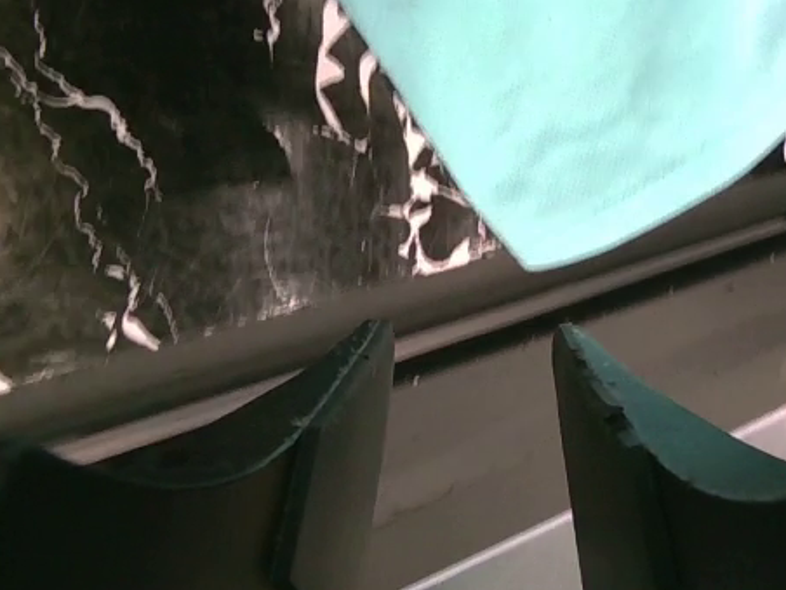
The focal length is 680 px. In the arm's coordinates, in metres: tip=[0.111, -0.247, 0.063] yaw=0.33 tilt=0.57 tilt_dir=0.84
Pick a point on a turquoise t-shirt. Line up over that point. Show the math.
Turquoise t-shirt: pixel (604, 16)
Going straight down, the gripper lands at: (375, 225)
Error right in the picture ≈ 0.067 m
Error up in the picture ≈ 0.051 m
Picture right, in the arm's axes = (cos(yaw), sin(yaw)) = (cos(0.33), sin(0.33)) = (0.946, 0.324)
Picture up, in the arm's axes = (-sin(yaw), cos(yaw)) = (-0.324, 0.946)
Move = error right × picture right + error up × picture up = 0.067 × (0.946, 0.324) + 0.051 × (-0.324, 0.946) = (0.047, 0.070) m
Target = tip + move = (0.111, -0.247) + (0.047, 0.070) = (0.158, -0.177) m
Length of the move = √(0.047² + 0.070²) = 0.084 m
Lined up before the move (within 0.02 m)? 0.084 ≥ 0.02, so no
